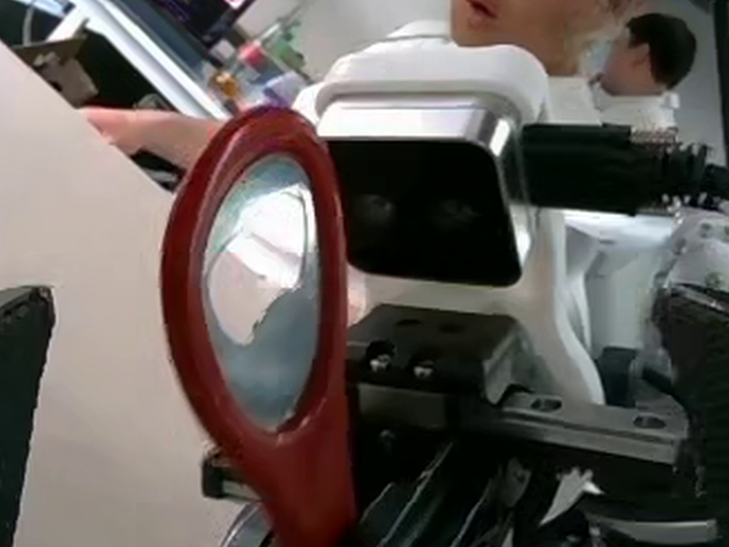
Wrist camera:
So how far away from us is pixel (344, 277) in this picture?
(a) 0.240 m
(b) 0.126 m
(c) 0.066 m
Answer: (b) 0.126 m
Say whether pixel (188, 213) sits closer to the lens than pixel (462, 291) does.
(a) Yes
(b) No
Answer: (a) Yes
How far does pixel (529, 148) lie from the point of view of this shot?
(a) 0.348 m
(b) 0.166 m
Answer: (b) 0.166 m
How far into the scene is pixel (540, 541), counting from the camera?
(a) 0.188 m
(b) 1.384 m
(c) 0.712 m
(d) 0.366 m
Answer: (a) 0.188 m
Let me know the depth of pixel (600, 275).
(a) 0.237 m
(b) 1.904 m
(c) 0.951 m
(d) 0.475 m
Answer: (a) 0.237 m
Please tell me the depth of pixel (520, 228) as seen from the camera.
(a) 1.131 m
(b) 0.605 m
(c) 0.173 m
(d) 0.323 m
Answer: (c) 0.173 m
